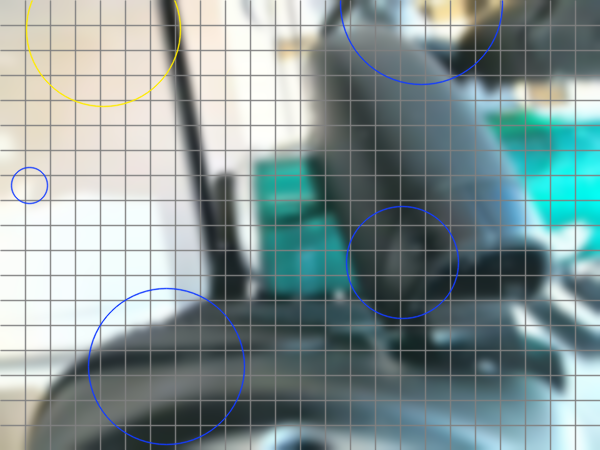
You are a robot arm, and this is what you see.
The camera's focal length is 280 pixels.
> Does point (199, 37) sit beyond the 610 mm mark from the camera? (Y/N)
N
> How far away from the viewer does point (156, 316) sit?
289 mm
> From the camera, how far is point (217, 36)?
248 mm
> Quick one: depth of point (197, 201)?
276 mm
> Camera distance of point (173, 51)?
260 mm
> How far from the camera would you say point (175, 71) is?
263 mm
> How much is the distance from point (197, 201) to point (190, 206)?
9 mm
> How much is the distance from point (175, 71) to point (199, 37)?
37 mm
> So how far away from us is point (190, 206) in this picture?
277 mm
